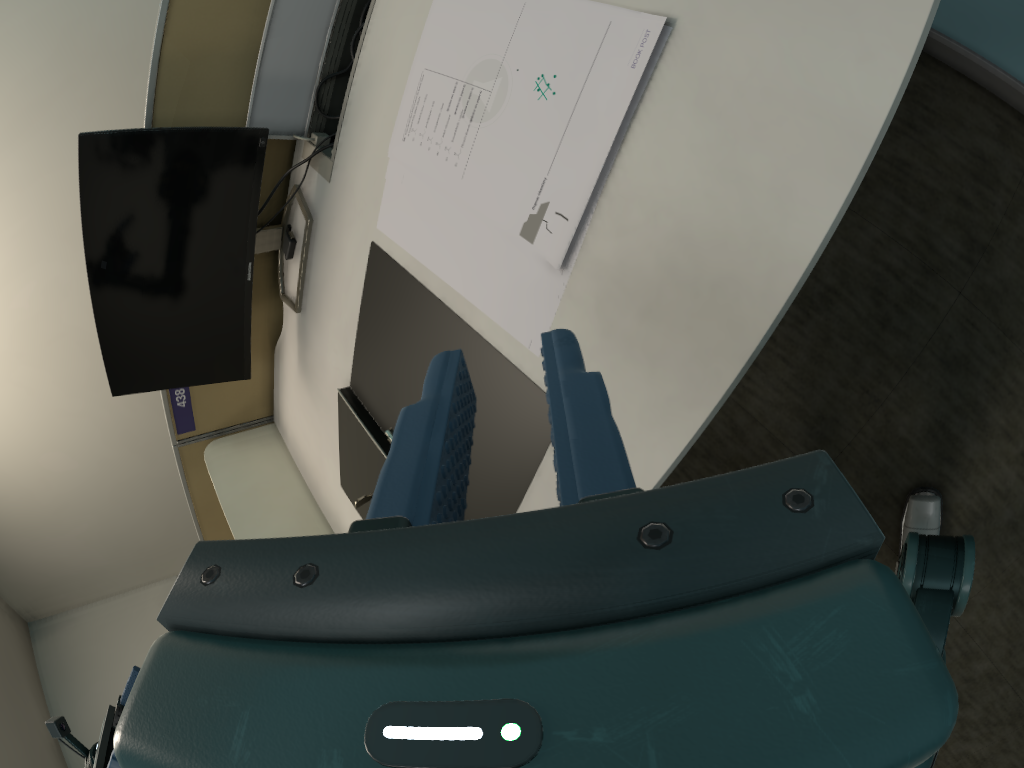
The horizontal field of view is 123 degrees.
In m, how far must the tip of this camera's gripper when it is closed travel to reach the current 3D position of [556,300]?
0.236

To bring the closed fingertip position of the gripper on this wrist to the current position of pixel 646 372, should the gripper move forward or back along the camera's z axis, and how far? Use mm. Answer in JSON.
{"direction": "forward", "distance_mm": 180}

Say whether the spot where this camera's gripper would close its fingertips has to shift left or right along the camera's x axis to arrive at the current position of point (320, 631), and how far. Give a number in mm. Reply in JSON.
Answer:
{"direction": "left", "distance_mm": 24}

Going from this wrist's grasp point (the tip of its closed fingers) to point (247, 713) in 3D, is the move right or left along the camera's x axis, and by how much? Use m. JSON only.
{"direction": "left", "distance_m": 0.031}

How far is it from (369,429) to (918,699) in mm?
658

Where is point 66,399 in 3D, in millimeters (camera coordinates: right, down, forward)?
(-1993, 69, 1467)

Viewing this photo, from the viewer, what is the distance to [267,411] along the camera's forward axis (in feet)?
3.548

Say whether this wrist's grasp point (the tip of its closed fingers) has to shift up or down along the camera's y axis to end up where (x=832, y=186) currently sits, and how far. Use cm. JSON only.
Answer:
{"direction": "up", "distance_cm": 10.6}

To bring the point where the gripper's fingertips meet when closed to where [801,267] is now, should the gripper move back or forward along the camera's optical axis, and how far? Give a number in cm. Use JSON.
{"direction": "forward", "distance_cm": 8.4}

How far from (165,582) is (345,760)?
3.798 m

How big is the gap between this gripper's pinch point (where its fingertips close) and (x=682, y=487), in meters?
0.095

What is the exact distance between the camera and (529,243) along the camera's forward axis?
382mm

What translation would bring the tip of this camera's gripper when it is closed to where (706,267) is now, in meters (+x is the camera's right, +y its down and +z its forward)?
(0.126, -0.069, 0.129)

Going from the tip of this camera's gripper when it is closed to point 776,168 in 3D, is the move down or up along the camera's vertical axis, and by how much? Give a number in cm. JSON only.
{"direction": "up", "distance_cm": 12.2}

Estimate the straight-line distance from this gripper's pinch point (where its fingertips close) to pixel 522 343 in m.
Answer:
0.265

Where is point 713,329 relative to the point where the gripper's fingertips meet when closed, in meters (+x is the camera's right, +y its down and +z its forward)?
(0.132, -0.030, 0.135)

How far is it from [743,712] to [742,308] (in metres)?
0.277

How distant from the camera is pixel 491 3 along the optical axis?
34.4cm

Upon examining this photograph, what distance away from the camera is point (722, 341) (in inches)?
11.23

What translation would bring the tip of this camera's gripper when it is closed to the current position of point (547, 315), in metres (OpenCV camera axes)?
(0.031, -0.051, 0.235)
